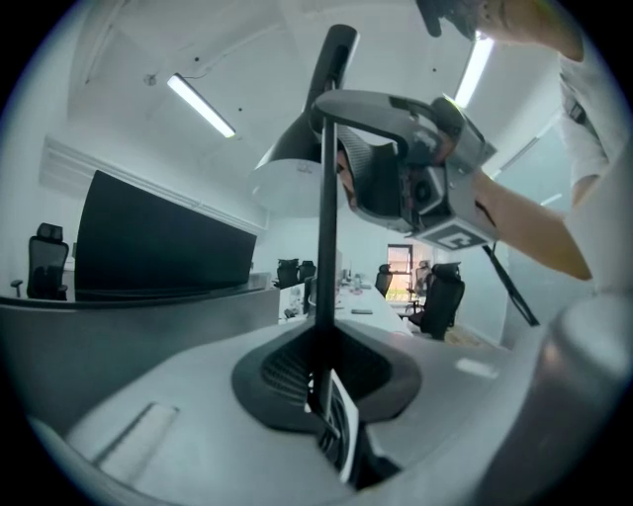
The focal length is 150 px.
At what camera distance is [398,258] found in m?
4.10

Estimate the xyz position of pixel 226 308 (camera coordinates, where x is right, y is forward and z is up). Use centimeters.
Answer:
(-21.6, 30.5, -13.8)

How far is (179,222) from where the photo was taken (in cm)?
31.8

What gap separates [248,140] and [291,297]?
3.11 m

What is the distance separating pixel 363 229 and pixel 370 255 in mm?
779

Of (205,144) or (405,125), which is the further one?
(205,144)

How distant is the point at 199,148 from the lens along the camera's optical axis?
226.4 centimetres

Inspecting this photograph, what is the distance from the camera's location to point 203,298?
10.16 inches

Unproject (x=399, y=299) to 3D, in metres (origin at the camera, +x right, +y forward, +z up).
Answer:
(2.390, 3.966, -1.475)

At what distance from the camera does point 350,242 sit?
4.25 metres

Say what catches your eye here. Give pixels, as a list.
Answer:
- thin black stem (324, 227)

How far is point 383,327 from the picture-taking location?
78.7cm

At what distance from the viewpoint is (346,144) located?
126mm

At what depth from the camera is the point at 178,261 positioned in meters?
0.33

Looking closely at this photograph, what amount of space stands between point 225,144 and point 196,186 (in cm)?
103.3

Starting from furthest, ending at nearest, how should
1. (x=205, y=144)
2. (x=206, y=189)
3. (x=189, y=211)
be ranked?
(x=206, y=189) > (x=205, y=144) > (x=189, y=211)

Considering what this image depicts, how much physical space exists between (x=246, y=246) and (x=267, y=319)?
334 mm

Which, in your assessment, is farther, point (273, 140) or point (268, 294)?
point (273, 140)
